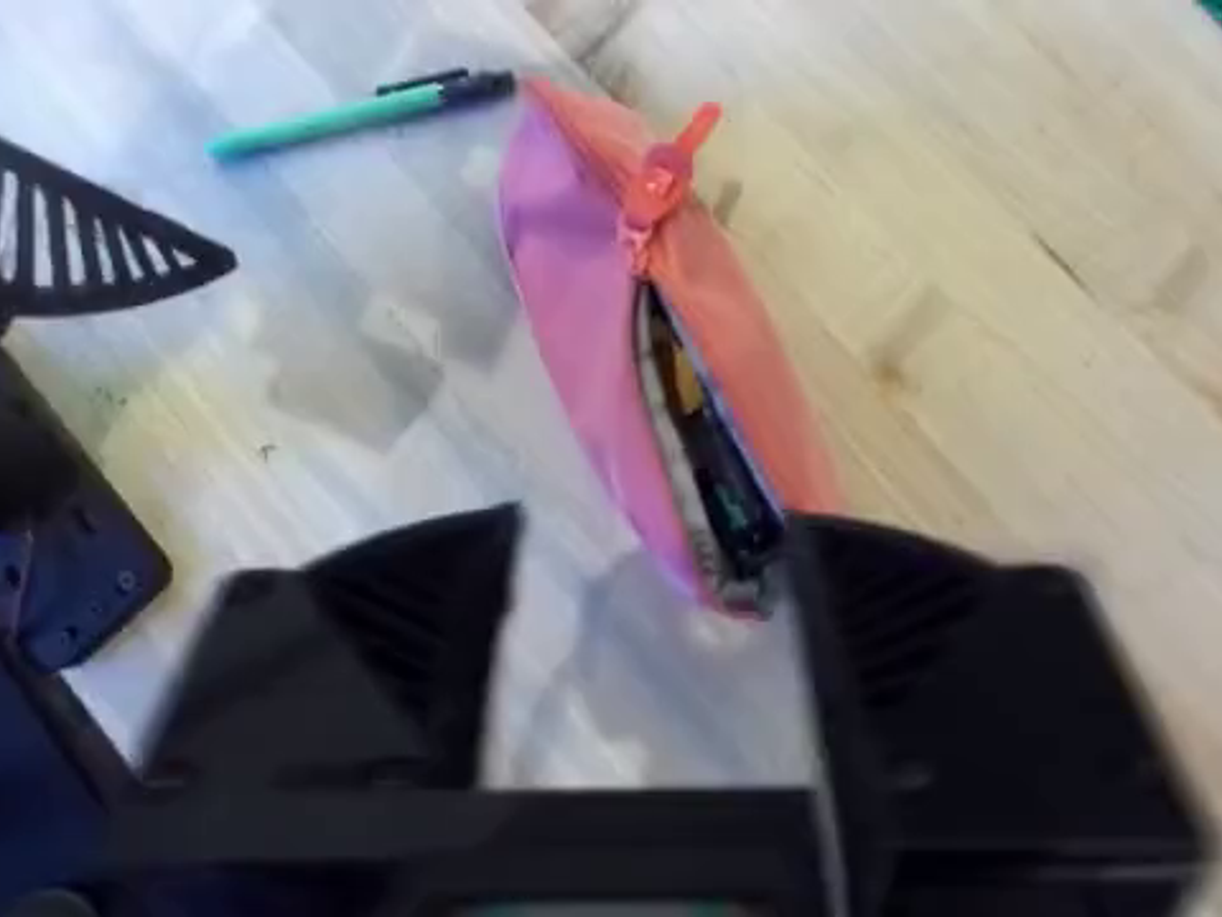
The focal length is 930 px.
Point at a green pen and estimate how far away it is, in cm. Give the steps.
Location: (446, 90)
Endpoints: (206, 147), (513, 75)
Size in pixels = sqrt((513 - 206)**2 + (147 - 75)**2) = 315 px
Real size ~ 14.5 cm
Distance from the camera = focal length * real size / size in pixels = 930 * 14.5 / 315 = 42.8 cm
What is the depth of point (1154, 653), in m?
0.375
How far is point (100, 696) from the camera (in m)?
0.418
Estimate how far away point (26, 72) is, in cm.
44.7
